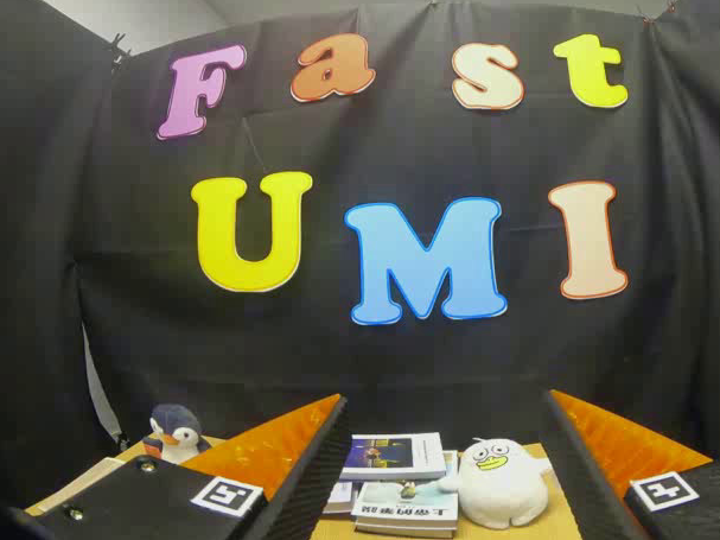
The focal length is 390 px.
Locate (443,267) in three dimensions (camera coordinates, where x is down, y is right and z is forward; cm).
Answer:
(-0.6, 19.4, 89.8)

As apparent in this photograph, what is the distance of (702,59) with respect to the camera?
623 millimetres

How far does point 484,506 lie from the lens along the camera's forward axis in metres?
0.485

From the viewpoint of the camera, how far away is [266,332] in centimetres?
98.9

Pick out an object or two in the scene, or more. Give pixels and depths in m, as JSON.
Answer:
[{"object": "round white plush", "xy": [502, 483], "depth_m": 0.488}, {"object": "dark blue penguin toy", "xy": [174, 433], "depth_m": 0.635}]

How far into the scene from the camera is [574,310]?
2.709 feet

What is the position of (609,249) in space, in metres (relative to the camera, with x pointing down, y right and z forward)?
(-0.051, 0.603, 0.810)

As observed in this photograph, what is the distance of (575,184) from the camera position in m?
0.834

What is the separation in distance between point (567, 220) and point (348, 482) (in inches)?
32.50

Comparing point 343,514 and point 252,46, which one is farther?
point 252,46

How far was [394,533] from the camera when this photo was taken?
1.642 feet

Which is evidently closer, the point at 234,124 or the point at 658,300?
the point at 658,300

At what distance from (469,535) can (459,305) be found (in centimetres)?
58.5

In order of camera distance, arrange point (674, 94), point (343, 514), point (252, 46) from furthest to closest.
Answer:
1. point (252, 46)
2. point (674, 94)
3. point (343, 514)

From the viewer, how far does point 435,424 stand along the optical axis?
89.0cm

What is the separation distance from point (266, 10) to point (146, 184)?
2.489 m

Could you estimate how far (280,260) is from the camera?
0.986 m

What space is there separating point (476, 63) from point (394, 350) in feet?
2.975
